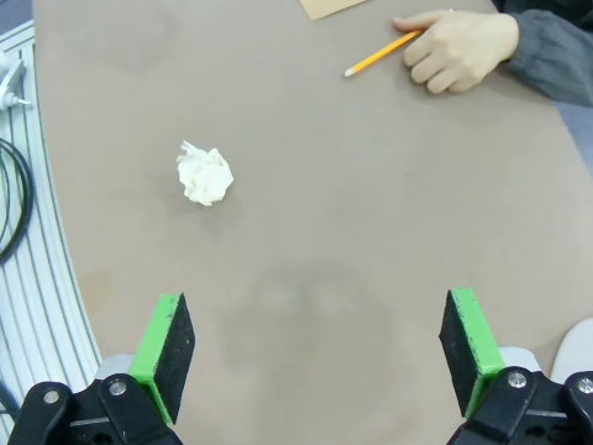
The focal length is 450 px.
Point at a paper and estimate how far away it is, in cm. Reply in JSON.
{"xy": [204, 171], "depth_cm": 43.1}
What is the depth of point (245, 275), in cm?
43.3
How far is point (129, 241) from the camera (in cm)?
43.4
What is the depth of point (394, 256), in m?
0.446
